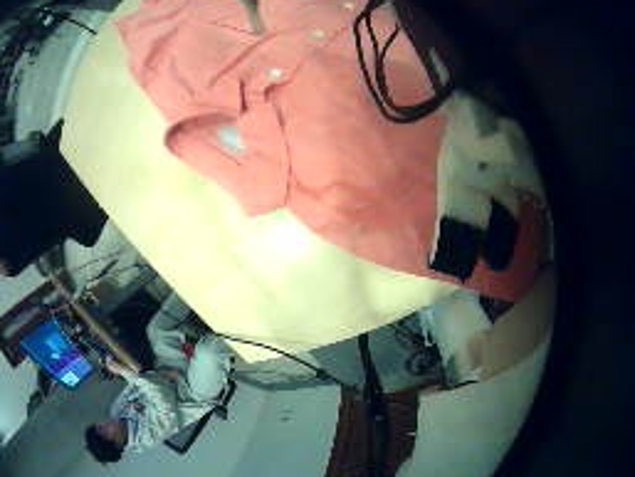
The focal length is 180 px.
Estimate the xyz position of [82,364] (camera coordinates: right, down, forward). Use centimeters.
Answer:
(-180.7, 102.9, 39.6)

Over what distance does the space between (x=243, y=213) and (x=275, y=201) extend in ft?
0.178

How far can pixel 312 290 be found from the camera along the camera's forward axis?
274 mm

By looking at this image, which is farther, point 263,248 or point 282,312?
point 282,312

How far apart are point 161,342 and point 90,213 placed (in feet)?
2.873

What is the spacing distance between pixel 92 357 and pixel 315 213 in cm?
226.2

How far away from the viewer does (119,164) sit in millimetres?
190

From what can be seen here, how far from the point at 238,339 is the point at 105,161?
1.511 ft

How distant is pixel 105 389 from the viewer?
0.556m

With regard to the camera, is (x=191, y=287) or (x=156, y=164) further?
(x=191, y=287)

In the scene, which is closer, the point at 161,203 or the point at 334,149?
the point at 334,149

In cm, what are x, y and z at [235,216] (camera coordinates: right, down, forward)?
(-10.5, -3.3, 23.5)

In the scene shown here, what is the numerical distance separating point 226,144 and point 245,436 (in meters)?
2.111

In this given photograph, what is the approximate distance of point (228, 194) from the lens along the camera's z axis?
0.224 meters

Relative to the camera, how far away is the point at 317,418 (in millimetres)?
1156

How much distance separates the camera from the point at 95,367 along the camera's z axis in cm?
52.6

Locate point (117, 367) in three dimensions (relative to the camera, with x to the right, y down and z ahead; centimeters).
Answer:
(-93.4, 65.0, 38.7)

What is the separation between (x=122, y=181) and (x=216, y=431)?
2.257 metres

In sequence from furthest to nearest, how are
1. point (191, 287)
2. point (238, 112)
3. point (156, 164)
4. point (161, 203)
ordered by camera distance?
point (191, 287)
point (161, 203)
point (156, 164)
point (238, 112)

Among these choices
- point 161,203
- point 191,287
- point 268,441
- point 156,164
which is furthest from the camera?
point 268,441

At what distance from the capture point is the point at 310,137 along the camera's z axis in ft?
0.621

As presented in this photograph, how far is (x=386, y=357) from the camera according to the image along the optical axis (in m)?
0.547

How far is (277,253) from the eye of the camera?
0.831ft
